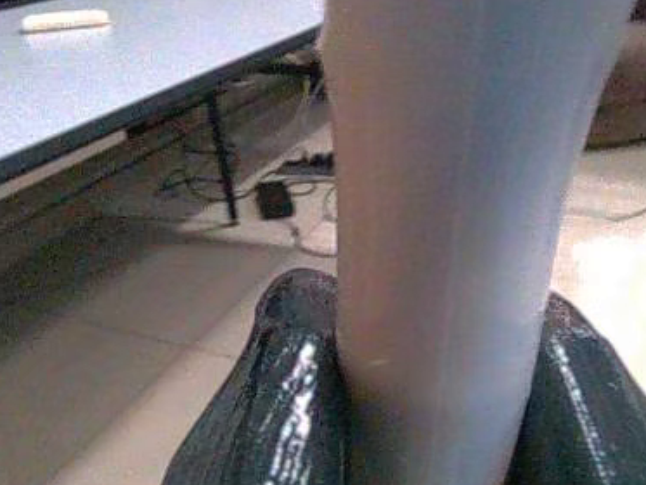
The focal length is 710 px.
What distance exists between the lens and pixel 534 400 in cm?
7.3

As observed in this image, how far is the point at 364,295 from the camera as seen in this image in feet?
0.206

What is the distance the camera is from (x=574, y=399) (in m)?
0.069

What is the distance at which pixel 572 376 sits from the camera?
7.2 cm

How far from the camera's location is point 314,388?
69 millimetres

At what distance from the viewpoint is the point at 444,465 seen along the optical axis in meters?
0.069

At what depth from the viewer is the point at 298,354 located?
0.238ft
